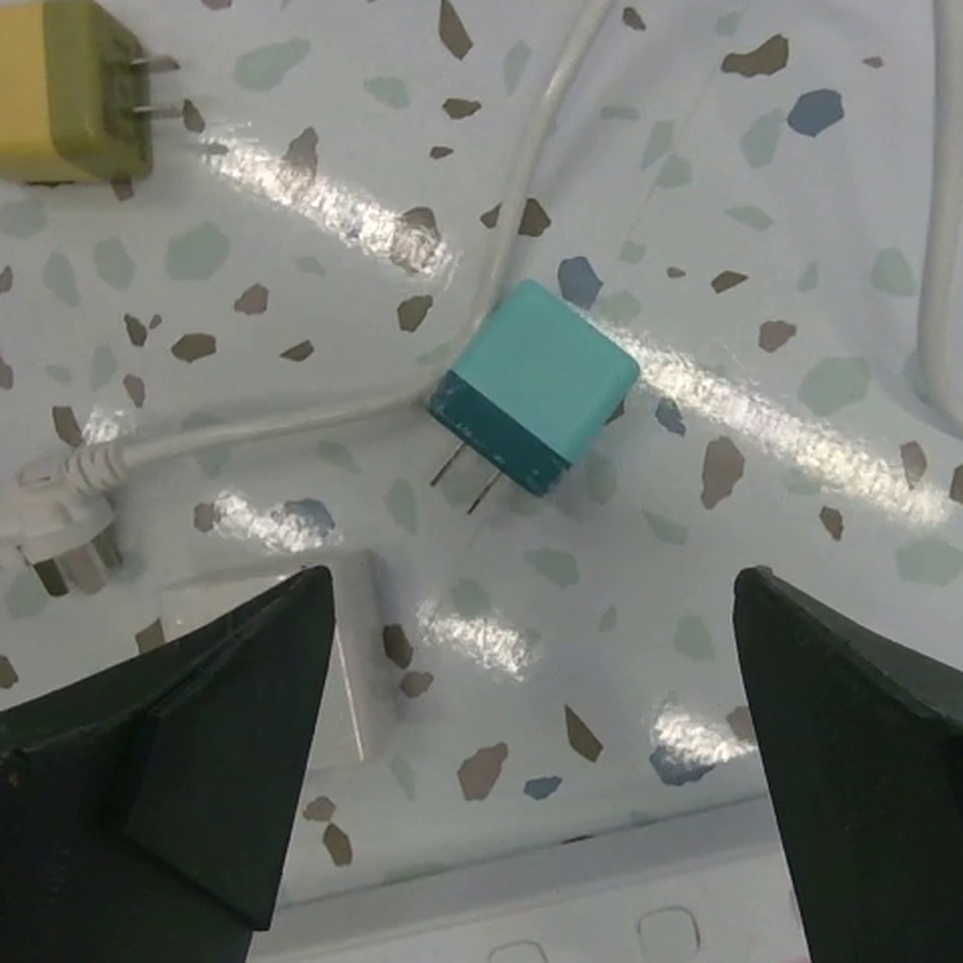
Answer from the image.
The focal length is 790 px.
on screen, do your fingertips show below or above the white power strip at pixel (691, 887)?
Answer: The fingertips appear above the white power strip at pixel (691, 887) in the image.
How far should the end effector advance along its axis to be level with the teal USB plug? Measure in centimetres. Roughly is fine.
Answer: Moving straight along its axis, the tool tip reaches the level of the teal USB plug after 7 cm.
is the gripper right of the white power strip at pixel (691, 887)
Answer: No.
